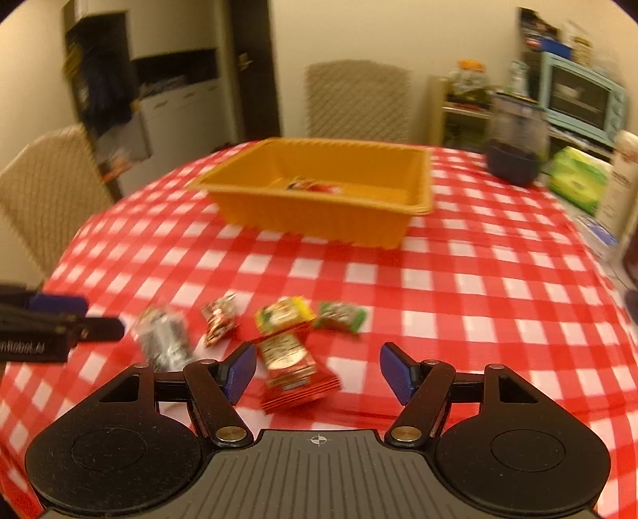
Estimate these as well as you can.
For the silver packet located at 163,339 to end up horizontally centred in the image, which way sideways does it need to move?
Right
Relative to the orange tray located at 319,215, tell me if the red foil candy is right or left in the image.
Left
In image coordinates, is the yellow packet located at 282,313 located right or left of the silver packet located at 163,339?
Right
Given that the red foil candy won't move, must the green packet located at 343,314 go left or right to reach it?
Left
